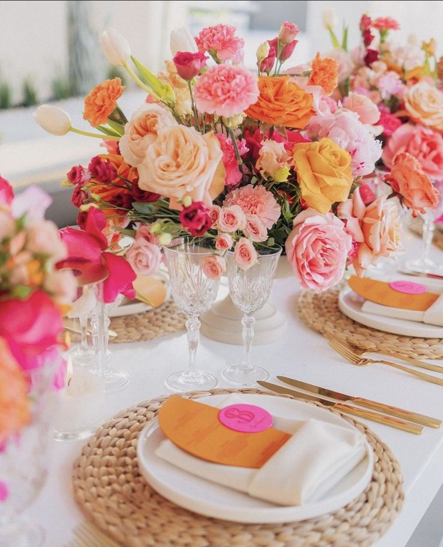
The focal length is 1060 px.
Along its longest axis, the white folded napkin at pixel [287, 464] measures twenty-three centimetres.
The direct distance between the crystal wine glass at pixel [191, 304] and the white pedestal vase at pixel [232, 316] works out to twenty-one centimetres.
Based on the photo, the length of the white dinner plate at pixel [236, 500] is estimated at twenty-five centimetres.
